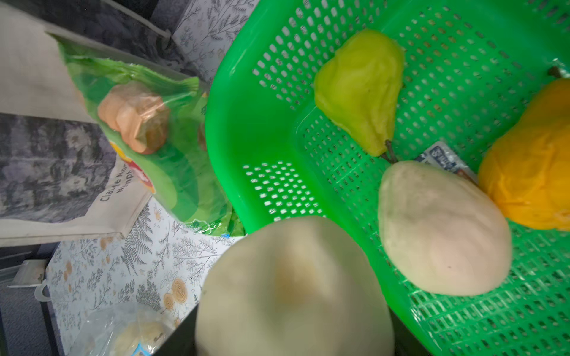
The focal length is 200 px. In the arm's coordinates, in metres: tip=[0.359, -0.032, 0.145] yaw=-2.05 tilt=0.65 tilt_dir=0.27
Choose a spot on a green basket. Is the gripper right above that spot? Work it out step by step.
Green basket: at (484, 48)
Going straight down, the gripper lands at: (346, 231)
Gap right in the image ≈ 0.107 m
Gap up in the image ≈ 0.150 m
Image right, in the arm's axes = (cos(yaw), sin(yaw)) = (cos(-2.05), sin(-2.05)) = (-0.461, -0.887)
Image up, in the arm's axes = (-sin(yaw), cos(yaw)) = (0.887, -0.461)
Move = gap right × image right + gap up × image up = 0.107 × (-0.461, -0.887) + 0.150 × (0.887, -0.461) = (0.084, -0.164) m
Goal = tip + move = (0.359, -0.032) + (0.084, -0.164) = (0.443, -0.196) m
Distance to move = √(0.084² + (-0.164)²) = 0.184 m
Lined up (within 0.02 m)? 0.184 ≥ 0.02, so no
